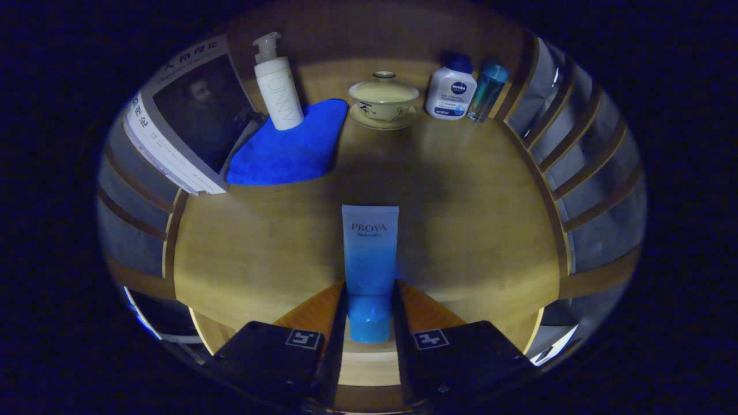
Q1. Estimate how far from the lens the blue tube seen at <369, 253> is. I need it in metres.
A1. 0.114 metres

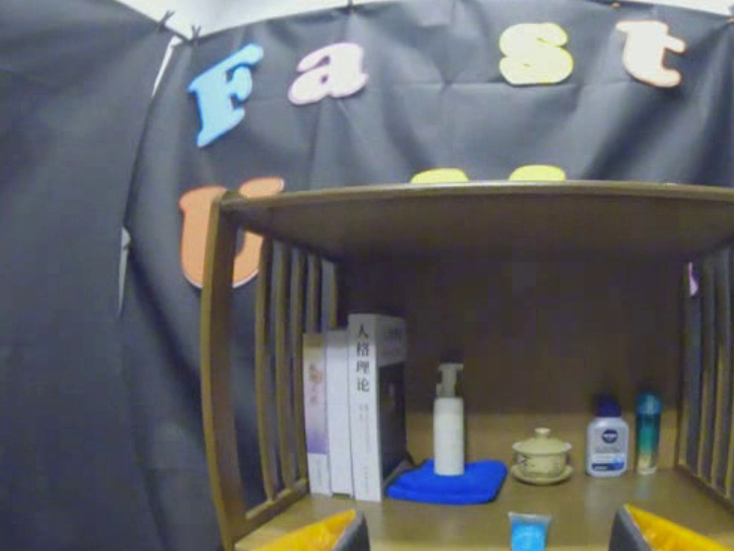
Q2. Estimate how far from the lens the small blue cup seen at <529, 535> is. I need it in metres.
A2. 0.351 metres

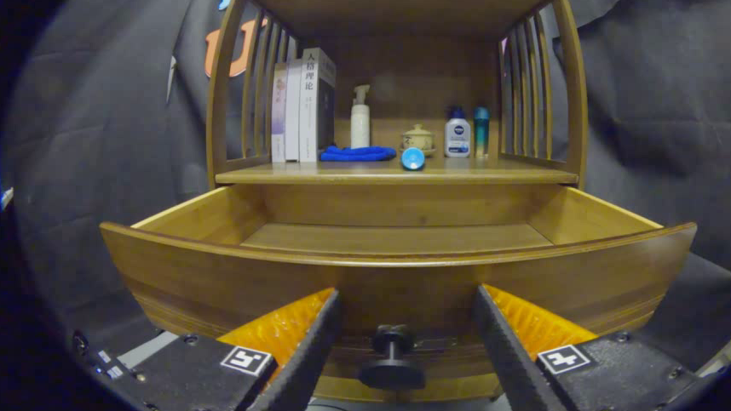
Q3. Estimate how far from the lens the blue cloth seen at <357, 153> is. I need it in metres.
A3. 0.517 metres

